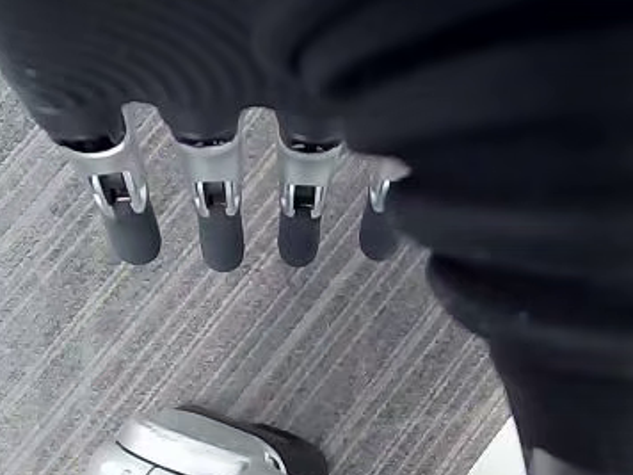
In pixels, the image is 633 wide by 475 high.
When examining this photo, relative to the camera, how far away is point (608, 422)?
0.069 metres

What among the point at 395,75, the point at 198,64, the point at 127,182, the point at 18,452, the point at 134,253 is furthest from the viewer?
the point at 18,452

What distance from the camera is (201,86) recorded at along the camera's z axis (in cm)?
9.1

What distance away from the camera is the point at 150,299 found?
576 millimetres

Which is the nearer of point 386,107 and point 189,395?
point 386,107

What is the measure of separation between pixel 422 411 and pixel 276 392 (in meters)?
0.166

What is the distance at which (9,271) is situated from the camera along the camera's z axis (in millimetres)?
571

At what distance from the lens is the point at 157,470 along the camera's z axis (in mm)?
280

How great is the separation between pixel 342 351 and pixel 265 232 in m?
0.156

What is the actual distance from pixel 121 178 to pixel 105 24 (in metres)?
0.085

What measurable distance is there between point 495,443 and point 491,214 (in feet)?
1.969

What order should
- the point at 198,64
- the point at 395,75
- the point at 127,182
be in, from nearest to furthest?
the point at 395,75, the point at 198,64, the point at 127,182

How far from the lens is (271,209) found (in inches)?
23.67

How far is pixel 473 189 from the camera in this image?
0.221ft

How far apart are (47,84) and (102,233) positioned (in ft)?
1.713

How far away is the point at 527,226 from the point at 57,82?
76mm

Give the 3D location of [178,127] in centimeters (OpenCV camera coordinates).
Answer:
(-2.5, -2.0, 10.3)

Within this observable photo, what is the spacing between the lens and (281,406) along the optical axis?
57.0cm

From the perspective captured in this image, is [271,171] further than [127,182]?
Yes

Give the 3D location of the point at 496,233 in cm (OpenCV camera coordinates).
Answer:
(2.3, 0.0, 6.8)

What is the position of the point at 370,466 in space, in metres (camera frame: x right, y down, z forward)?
(0.061, 0.255, 0.571)

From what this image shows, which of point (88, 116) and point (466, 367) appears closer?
point (88, 116)

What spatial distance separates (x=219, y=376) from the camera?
570mm
